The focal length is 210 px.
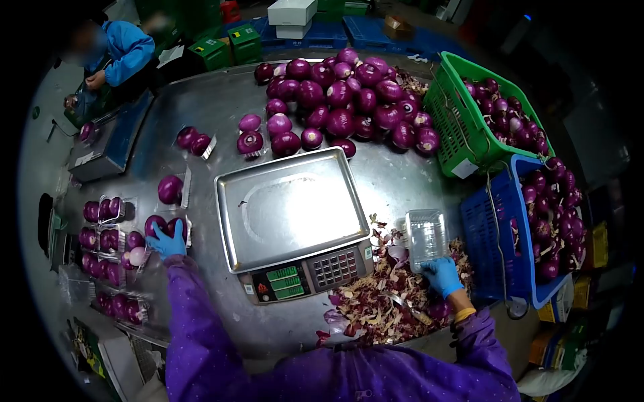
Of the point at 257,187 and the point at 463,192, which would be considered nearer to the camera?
the point at 257,187

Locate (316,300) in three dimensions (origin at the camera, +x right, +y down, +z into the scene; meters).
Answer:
(-0.038, 0.278, 0.508)

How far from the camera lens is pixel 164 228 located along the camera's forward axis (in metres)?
0.427

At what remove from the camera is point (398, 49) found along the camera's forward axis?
2209 millimetres

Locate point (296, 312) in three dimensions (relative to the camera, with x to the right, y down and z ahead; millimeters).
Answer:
(-92, 316, 497)

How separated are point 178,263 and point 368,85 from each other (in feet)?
2.477

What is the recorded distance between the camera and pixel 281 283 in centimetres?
46.6

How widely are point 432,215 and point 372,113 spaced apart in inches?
15.12

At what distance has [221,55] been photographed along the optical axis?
1165mm

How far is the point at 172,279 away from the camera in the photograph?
0.337m

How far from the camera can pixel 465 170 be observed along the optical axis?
0.538 metres

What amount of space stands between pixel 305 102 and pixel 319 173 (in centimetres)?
23.8

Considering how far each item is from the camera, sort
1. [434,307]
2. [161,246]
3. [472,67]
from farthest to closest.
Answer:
1. [472,67]
2. [434,307]
3. [161,246]

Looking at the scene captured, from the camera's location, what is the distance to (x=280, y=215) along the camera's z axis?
0.461 m

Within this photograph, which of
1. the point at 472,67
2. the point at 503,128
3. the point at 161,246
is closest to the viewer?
the point at 161,246

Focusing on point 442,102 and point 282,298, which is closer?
point 282,298

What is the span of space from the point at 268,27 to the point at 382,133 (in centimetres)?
268.7

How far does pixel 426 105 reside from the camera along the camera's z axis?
727mm

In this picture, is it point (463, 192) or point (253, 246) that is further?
point (463, 192)

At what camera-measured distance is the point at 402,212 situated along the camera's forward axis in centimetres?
61.6

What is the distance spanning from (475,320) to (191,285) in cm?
61.7

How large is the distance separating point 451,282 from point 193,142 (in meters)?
0.841

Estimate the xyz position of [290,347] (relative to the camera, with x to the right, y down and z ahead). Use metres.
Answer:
(-0.112, 0.421, 0.458)
